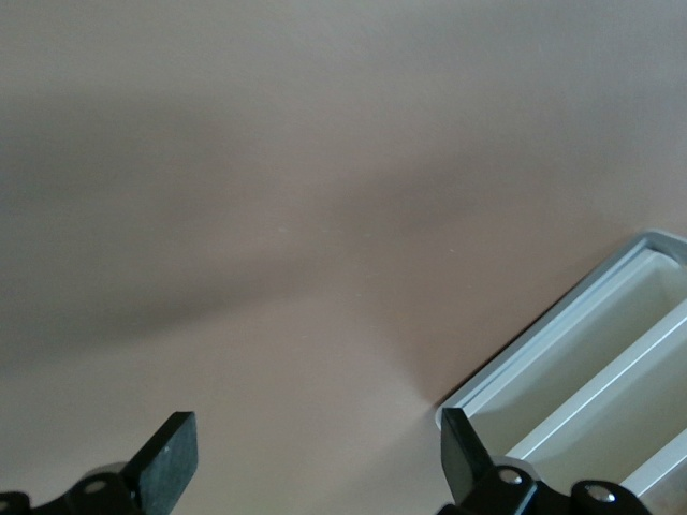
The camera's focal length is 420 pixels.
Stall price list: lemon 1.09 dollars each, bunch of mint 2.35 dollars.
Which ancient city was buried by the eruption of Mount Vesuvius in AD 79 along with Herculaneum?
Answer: The city of Pompeii was buried along with Herculaneum.
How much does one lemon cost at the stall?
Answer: One lemon costs 1.09 dollars.
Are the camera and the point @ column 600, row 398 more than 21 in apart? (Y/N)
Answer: N
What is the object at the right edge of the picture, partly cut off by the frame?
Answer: It is a pale tray or organizer with long divided compartments and a grey rim.
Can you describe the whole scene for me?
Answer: A wrist or gripper camera looks at a mostly bare, smooth beige-brown surface with soft shadows across it. A pale container with long compartments sits at the right, and two black gripper fingers reach in from the bottom edge.
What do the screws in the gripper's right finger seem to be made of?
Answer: Shiny metal, probably steel
